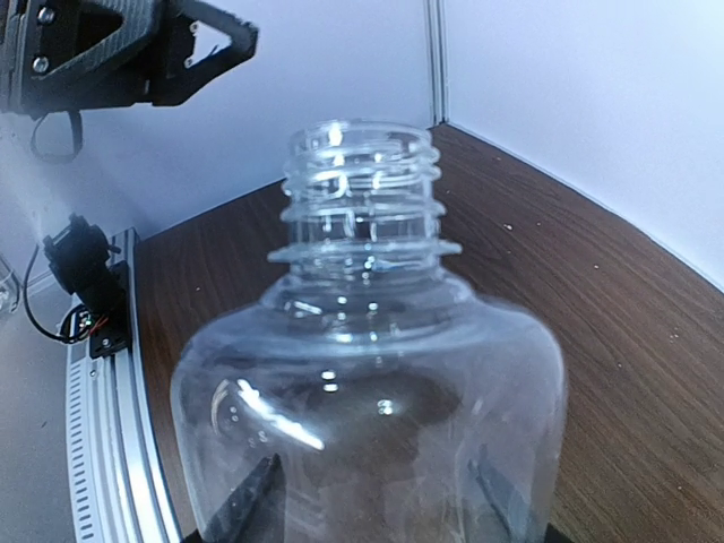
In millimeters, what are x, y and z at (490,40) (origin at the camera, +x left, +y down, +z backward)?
(-235, -439, -620)

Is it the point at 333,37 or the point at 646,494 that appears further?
the point at 333,37

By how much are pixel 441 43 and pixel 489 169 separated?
0.333 meters

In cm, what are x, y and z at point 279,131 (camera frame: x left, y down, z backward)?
(16.9, -26.5, -69.6)

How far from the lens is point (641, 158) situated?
1.513ft

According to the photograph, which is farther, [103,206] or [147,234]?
[147,234]

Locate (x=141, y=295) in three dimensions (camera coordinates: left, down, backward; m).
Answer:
(0.337, 0.039, -0.505)

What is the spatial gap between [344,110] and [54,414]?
73.6cm

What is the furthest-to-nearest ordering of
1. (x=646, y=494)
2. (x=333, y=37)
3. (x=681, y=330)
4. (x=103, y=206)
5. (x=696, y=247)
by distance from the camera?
(x=333, y=37) → (x=103, y=206) → (x=696, y=247) → (x=681, y=330) → (x=646, y=494)

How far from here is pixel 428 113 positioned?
0.860 metres

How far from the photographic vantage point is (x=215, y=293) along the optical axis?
492 mm

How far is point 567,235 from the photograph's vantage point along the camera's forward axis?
0.499 metres

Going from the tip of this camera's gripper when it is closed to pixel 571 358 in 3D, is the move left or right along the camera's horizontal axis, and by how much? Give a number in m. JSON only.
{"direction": "right", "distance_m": 0.214}

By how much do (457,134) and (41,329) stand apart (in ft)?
2.836

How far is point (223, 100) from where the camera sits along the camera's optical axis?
601mm

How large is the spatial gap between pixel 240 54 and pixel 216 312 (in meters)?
0.379

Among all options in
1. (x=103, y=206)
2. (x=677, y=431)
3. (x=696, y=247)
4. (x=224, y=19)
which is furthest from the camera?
(x=103, y=206)

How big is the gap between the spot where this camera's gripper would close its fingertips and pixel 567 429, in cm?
29.7

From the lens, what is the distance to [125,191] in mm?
588

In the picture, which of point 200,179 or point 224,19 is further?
point 200,179

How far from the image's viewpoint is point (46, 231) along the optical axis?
0.366 m

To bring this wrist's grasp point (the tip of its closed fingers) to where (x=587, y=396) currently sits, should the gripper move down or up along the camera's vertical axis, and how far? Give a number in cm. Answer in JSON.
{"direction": "down", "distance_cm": 7.2}

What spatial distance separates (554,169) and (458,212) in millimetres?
238

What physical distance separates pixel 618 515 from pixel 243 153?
2.515ft

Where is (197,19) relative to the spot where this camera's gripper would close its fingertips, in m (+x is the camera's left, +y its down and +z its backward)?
(0.083, -0.174, -0.053)

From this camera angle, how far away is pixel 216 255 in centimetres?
55.4

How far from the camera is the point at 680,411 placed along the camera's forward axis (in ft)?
0.938
